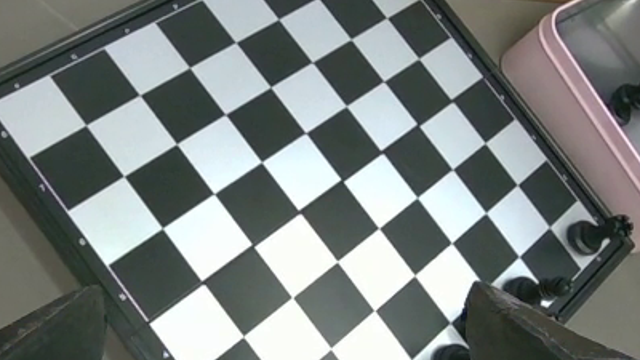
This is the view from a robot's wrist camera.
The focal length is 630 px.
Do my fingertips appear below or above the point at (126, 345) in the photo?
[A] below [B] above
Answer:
B
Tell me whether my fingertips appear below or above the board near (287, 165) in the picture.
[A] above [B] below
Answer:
B
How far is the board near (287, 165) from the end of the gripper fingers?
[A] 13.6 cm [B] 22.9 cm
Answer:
B
